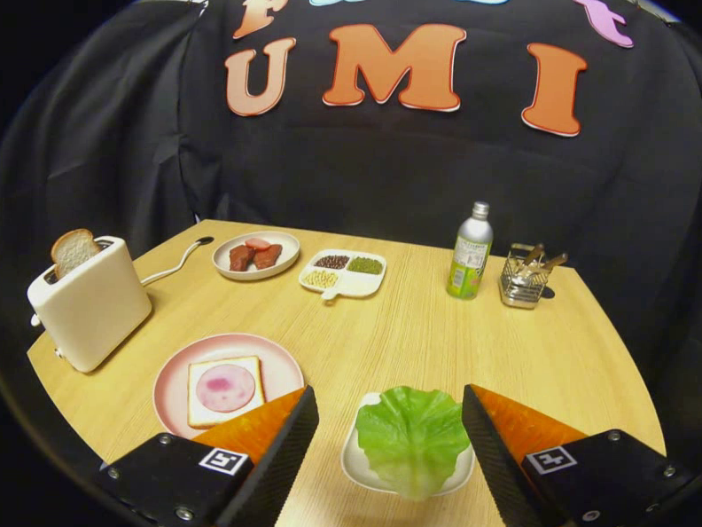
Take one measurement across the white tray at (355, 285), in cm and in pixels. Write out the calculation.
Actual size ≈ 16.8 cm
Edge pixels: (300, 275), (384, 275)
Size in pixels = 384 - 300 = 84 px
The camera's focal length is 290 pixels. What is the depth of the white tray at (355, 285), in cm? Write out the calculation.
Depth = focal length * actual size / size in pixels = 290 * 16.8 / 84 = 58.0 cm
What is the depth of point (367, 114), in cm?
65.4
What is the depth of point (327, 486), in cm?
21.5
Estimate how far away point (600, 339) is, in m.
0.42
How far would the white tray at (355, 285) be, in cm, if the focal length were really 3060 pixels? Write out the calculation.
Depth = focal length * actual size / size in pixels = 3060 * 16.8 / 84 = 612.0 cm
